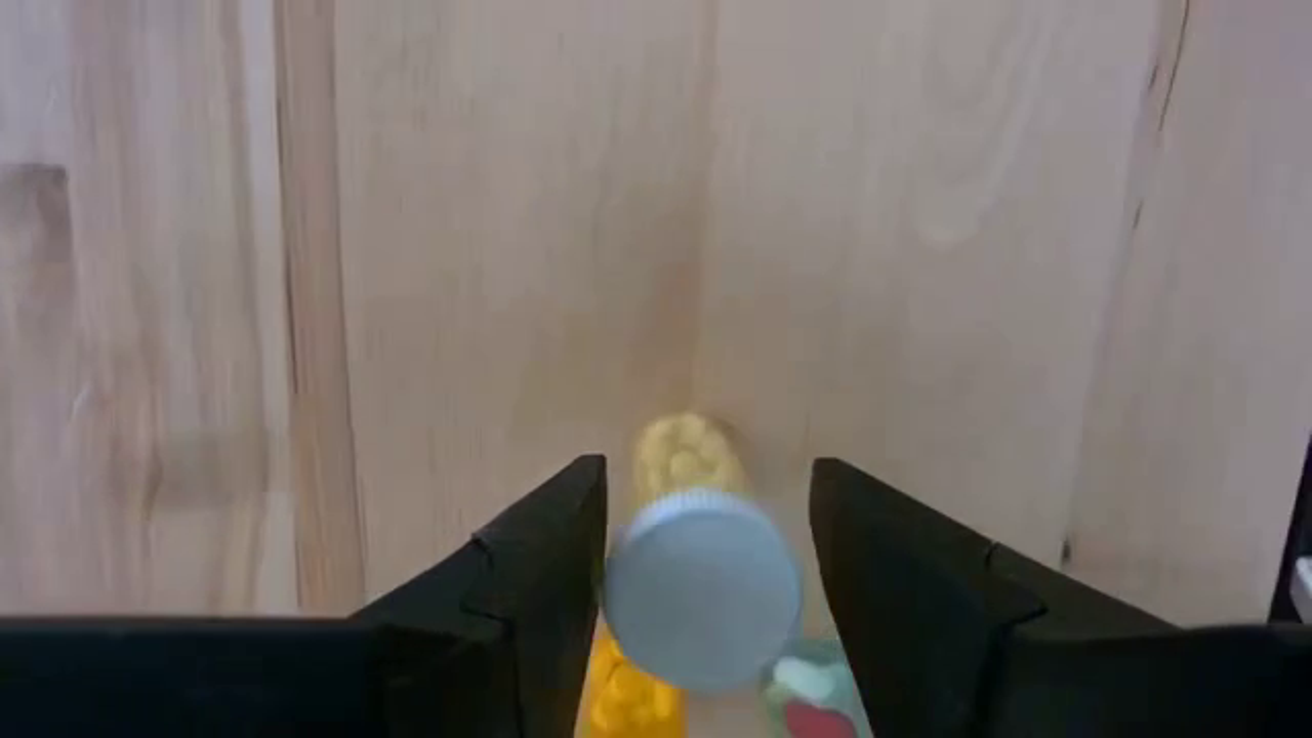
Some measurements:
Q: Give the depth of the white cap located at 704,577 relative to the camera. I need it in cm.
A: about 8.8 centimeters
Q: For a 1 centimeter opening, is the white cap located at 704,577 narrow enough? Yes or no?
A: no
